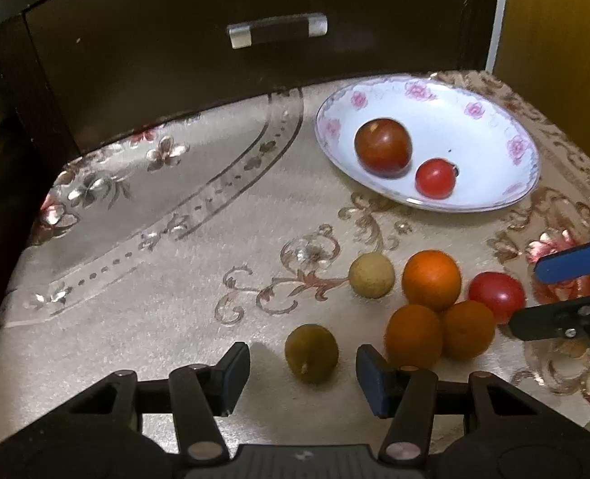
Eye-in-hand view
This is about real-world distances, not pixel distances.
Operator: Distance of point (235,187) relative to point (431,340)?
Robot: 17.7 centimeters.
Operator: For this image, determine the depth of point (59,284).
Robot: 20.0 centimeters.
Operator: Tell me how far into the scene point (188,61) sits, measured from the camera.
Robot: 27.2 centimeters.
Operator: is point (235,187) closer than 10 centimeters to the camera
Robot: No.
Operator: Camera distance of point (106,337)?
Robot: 17.6 centimeters.
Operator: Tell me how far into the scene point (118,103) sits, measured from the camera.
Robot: 27.7 centimeters.
